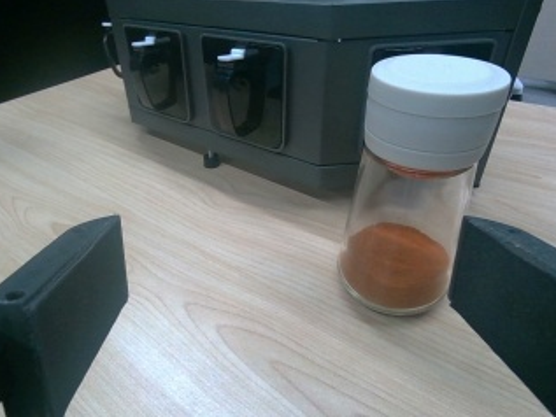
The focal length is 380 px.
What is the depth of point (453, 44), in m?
0.213
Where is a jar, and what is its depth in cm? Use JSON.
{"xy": [439, 95], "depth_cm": 12.6}
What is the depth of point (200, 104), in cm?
30.0
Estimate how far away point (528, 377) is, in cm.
7.6
